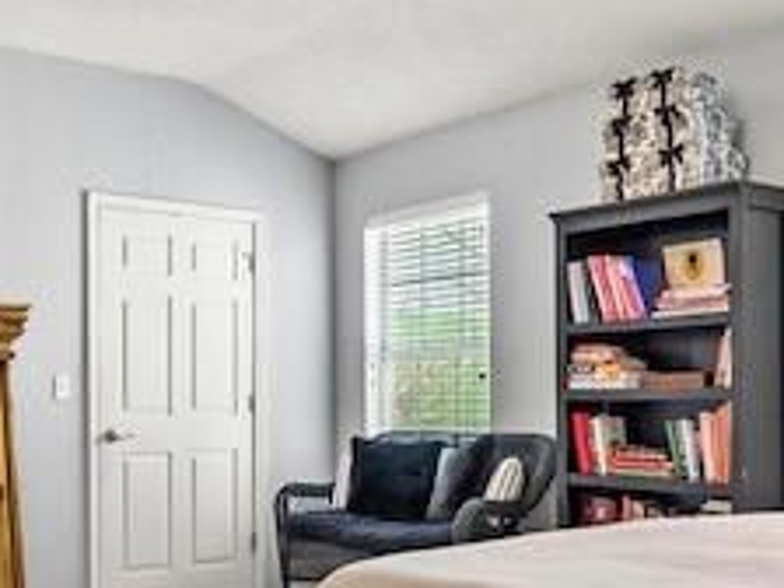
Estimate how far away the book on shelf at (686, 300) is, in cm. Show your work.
Endpoints: (655, 305), (729, 298)
Real span ~ 26.7 cm
Span in the image = sqrt((729 - 655)**2 + (305 - 298)**2) = 74 px
Focal length ~ 1140 px
Depth = focal length * real span / span in the image = 1140 * 26.7 / 74 = 411.3 cm
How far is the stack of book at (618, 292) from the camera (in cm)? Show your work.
Endpoints: (566, 288), (661, 288)
Real span ~ 35.2 cm
Span in the image = 661 - 566 = 95 px
Depth = focal length * real span / span in the image = 1140 * 35.2 / 95 = 422.4 cm
